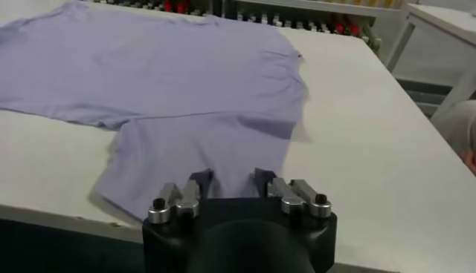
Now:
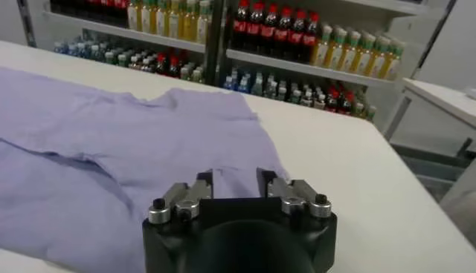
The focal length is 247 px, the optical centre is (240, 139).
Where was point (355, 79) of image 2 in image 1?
[362, 10]
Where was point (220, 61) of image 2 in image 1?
[225, 5]
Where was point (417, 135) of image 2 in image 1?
[427, 69]
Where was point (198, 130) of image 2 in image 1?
[213, 46]
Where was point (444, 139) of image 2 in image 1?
[455, 72]
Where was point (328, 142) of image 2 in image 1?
[319, 51]
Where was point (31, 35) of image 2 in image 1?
out of view
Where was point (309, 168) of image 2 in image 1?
[301, 67]
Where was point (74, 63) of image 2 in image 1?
out of view
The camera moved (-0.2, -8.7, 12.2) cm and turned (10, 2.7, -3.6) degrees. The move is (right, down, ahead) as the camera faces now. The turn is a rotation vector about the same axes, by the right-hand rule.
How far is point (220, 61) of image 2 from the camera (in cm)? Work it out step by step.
In image 1: (225, 5)
Lens distortion: small
Corrected for the turn = (225, 5) rotated by (-10, -2.7, 3.6) degrees = (221, 55)
Disparity in y = 55 - 61 = -6 px, too small to triangulate
Depth by eye: about 124.5 cm
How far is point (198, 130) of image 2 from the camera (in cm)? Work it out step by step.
In image 1: (213, 46)
Lens distortion: small
Corrected for the turn = (213, 46) rotated by (-10, -2.7, 3.6) degrees = (207, 90)
Disparity in y = 90 - 130 = -40 px
Pixels from centre = 90 - 139 = -49 px
Depth = (focal length * move down - pixels from centre * move ahead) / disparity = (247 * (-8.7) - (-49) * 12.2) / (-40) = (-2148.9 - (-597.8)) / (-40) = -1551.1 / (-40) = 38.8 cm
